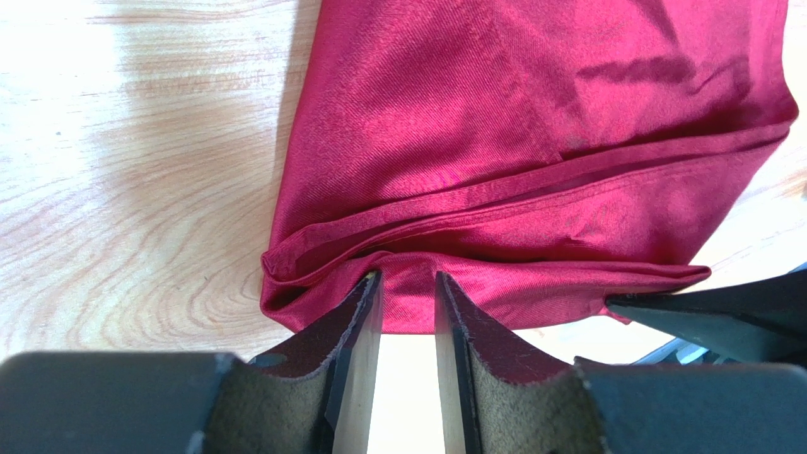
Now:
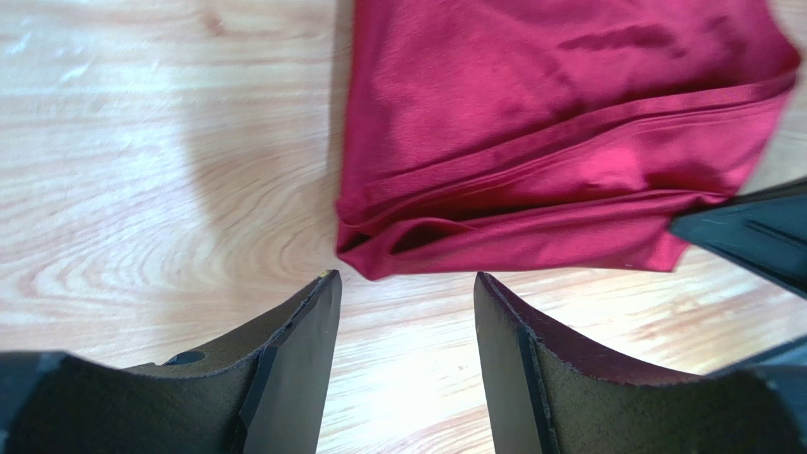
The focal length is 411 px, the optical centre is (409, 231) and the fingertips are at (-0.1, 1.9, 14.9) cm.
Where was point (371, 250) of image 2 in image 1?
[311, 302]
